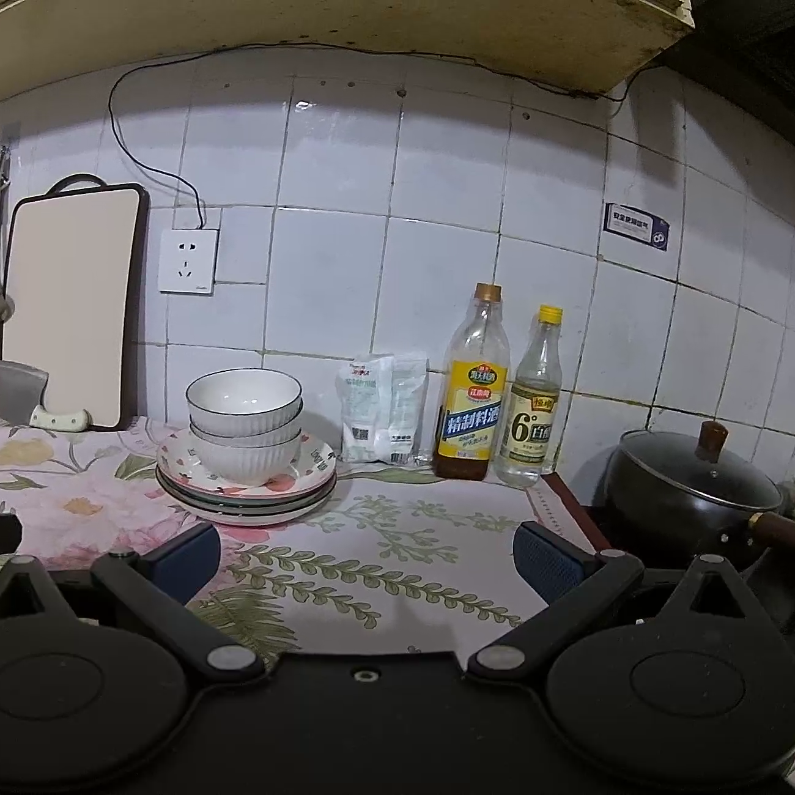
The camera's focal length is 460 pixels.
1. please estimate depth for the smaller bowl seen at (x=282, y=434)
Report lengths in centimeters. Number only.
44.0
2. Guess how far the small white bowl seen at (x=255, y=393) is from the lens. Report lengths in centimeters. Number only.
49.3
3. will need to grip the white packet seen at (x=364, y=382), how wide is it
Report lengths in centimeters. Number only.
6.4
